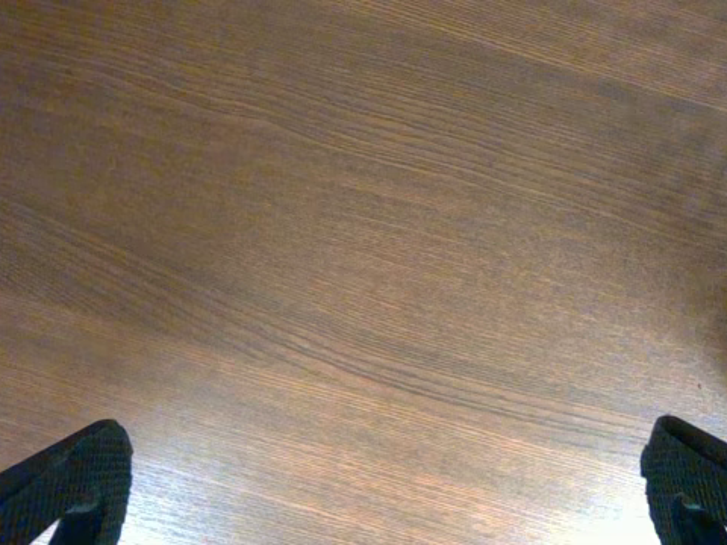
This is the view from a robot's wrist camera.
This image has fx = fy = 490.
estimated depth of the surface at <300, 317>	37.6 cm.
depth at the surface at <135, 355>	38.9 cm.
estimated 3D distance, the surface at <527, 495> to the surface at <667, 315>	17.0 cm.
the surface at <667, 315> z distance from camera	34.6 cm.
d(the surface at <135, 355>, the surface at <214, 277>)	8.5 cm.
